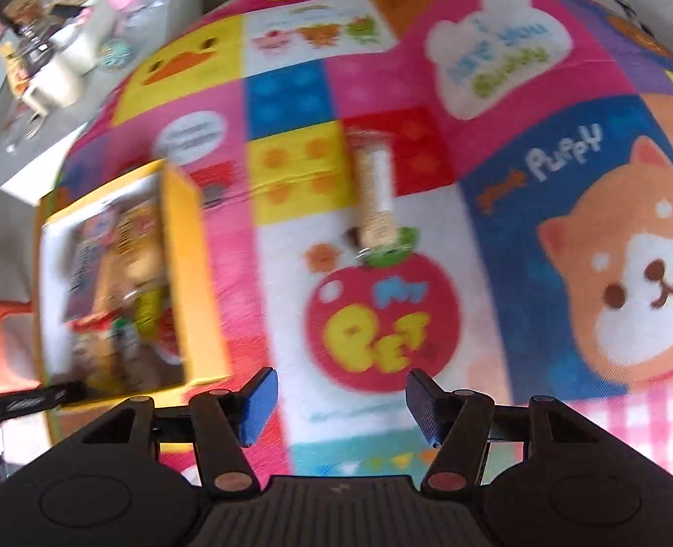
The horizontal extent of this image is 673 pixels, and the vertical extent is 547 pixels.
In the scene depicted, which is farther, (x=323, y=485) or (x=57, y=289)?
(x=57, y=289)

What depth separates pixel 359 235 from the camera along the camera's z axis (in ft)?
1.009

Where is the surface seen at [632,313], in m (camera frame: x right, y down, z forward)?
(0.176, 0.021, 0.162)

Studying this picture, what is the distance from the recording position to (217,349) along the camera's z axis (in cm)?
28.4

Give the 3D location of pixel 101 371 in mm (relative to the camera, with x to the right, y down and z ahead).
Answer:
(-202, 82, 256)

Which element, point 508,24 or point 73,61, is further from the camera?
point 73,61

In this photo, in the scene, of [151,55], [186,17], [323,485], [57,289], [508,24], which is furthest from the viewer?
[186,17]

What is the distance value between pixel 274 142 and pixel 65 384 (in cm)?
29.8

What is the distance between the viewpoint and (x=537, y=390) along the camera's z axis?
0.228m

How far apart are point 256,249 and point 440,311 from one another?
165 millimetres

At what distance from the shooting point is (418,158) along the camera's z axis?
31.5 centimetres

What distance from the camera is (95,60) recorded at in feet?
1.848

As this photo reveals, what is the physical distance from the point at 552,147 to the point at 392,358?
0.201 m

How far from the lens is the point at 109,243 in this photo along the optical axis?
268 millimetres

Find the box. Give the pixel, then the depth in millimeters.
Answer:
(189, 273), 269 millimeters

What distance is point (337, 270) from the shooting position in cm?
30.3

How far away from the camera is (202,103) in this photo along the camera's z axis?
1.188 ft

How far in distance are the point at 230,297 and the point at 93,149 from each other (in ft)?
0.967
